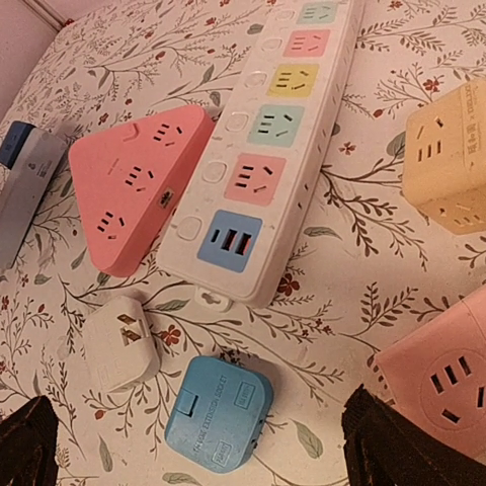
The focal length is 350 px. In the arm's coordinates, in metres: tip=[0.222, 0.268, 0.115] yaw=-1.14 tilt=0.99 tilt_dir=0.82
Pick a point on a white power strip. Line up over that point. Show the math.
White power strip: pixel (231, 235)
Spot straight below the gripper: (295, 401)
Error right in the picture: about -0.022 m
Error up in the picture: about 0.099 m
Picture right, in the arm's axes = (cos(yaw), sin(yaw)) = (cos(-1.14), sin(-1.14)) = (0.418, -0.909)
Picture up, in the arm's axes = (-sin(yaw), cos(yaw)) = (0.909, 0.418)
Move = error right * picture right + error up * picture up = -0.022 * (0.418, -0.909) + 0.099 * (0.909, 0.418) = (0.081, 0.061) m
New position = tip + move = (0.222, 0.268) + (0.081, 0.061) = (0.303, 0.329) m
Distance to move = sqrt(0.081^2 + 0.061^2) = 0.101 m
Lined up to begin with (within 0.02 m)? 0.101 >= 0.02, so no
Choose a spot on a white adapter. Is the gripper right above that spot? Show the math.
White adapter: pixel (124, 359)
Spot straight below the gripper: (295, 401)
Error right in the picture: about -0.113 m
Error up in the picture: about 0.031 m
Picture right, in the arm's axes = (cos(yaw), sin(yaw)) = (cos(-1.14), sin(-1.14)) = (0.418, -0.909)
Picture up, in the arm's axes = (-sin(yaw), cos(yaw)) = (0.909, 0.418)
Move = error right * picture right + error up * picture up = -0.113 * (0.418, -0.909) + 0.031 * (0.909, 0.418) = (-0.019, 0.116) m
New position = tip + move = (0.222, 0.268) + (-0.019, 0.116) = (0.203, 0.384) m
Distance to move = sqrt((-0.019)^2 + 0.116^2) = 0.118 m
Lined up (within 0.02 m)? 0.118 >= 0.02, so no
